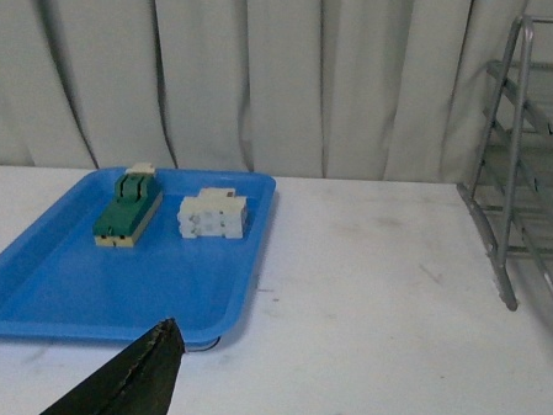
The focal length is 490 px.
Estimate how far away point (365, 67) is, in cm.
63.6
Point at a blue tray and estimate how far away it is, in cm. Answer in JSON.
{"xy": [44, 290], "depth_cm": 50.9}
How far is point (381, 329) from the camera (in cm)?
47.4
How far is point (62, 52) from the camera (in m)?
0.641
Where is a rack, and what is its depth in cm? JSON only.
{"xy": [514, 168], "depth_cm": 49.0}
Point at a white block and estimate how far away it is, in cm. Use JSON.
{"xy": [213, 217], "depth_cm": 57.2}
